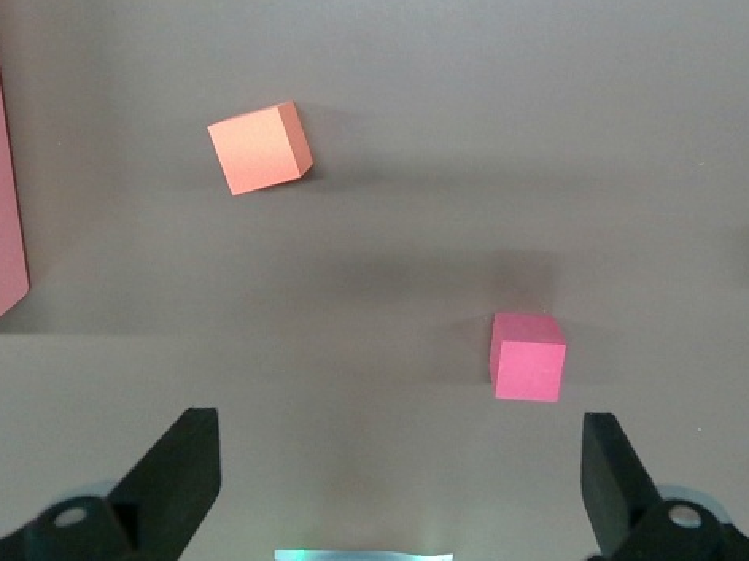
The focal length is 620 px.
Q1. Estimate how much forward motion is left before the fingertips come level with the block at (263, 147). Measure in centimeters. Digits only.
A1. 33.8

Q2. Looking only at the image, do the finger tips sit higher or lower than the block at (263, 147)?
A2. Lower

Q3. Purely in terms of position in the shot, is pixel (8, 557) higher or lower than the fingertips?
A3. Lower

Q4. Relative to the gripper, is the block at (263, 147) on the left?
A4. Yes

